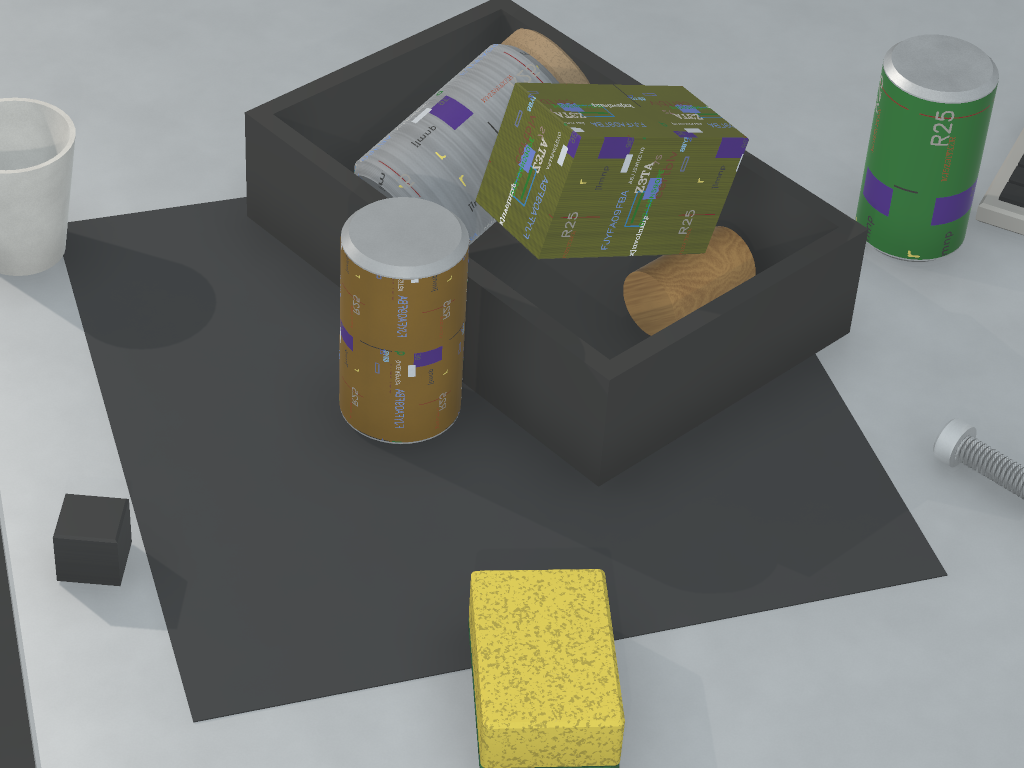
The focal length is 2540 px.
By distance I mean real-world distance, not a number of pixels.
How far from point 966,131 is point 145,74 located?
0.52m

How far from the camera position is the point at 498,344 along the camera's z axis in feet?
4.45

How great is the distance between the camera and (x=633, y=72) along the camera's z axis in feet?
5.37

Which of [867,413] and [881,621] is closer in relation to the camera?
[881,621]

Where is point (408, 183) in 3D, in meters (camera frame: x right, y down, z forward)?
(-0.057, -0.110, 1.394)

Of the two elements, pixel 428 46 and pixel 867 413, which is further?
pixel 428 46

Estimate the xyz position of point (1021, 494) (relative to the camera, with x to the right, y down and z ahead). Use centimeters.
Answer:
(26.9, 5.8, 134.2)

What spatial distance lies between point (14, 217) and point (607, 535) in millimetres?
382

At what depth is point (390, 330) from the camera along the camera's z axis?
1303mm

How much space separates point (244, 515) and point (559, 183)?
23.9 centimetres

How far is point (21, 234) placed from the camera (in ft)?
4.68

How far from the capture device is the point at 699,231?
141.4cm

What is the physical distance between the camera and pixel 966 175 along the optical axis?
146.5 centimetres

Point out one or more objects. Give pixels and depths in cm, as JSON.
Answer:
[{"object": "block", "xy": [92, 539], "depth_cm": 125.1}]

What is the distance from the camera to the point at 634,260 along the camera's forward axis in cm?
148.5

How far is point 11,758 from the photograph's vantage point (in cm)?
221.0

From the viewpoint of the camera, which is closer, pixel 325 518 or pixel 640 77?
pixel 325 518

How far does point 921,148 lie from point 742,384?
17.9 cm
